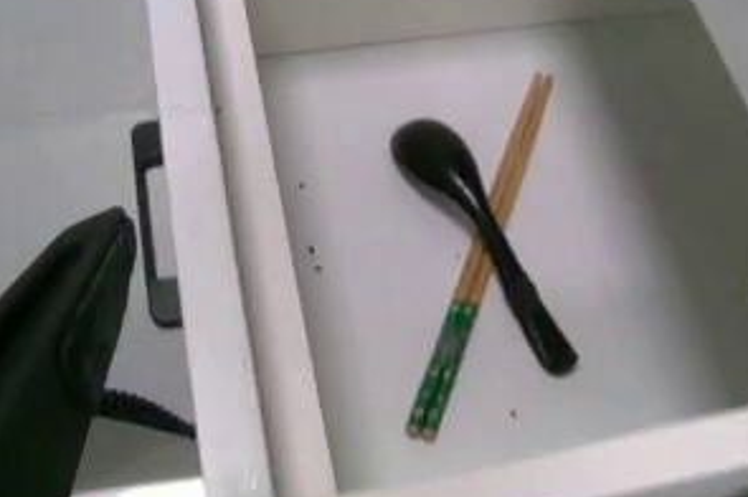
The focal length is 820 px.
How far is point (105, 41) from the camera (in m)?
0.939
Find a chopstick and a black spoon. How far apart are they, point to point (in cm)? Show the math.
Chopstick: at (437, 384), depth ≈ 39.6 cm
Black spoon: at (432, 153), depth ≈ 43.9 cm
Offset across the image ≈ 11.7 cm
Depth offset = 43.9 - 39.6 = 4.3 cm
Straight-line distance = √(offset across the image² + depth offset²) = √(11.7² + 4.3²) = 12.5 cm
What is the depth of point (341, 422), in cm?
39.5
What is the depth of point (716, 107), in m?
0.480
